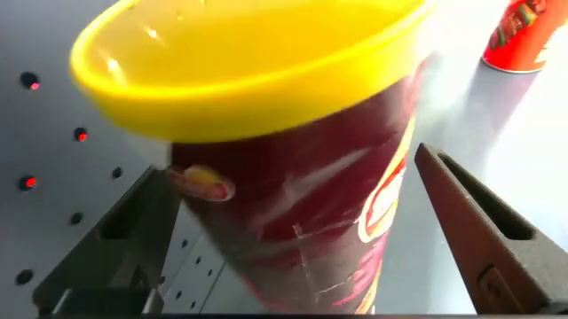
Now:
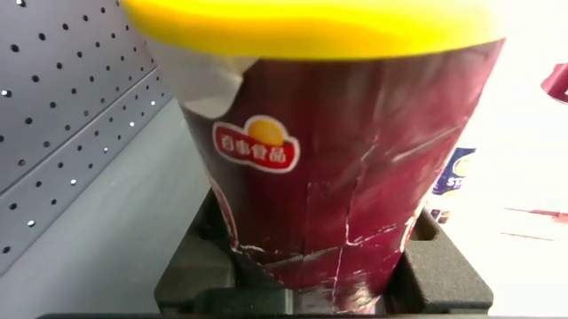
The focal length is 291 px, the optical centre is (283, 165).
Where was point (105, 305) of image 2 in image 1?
out of view
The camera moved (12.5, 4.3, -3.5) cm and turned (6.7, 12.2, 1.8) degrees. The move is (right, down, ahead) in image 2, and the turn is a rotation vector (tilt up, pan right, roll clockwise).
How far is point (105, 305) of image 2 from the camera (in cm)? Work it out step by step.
Same point in image 1: out of view, so can't triangulate
Estimated depth ≈ 21.2 cm
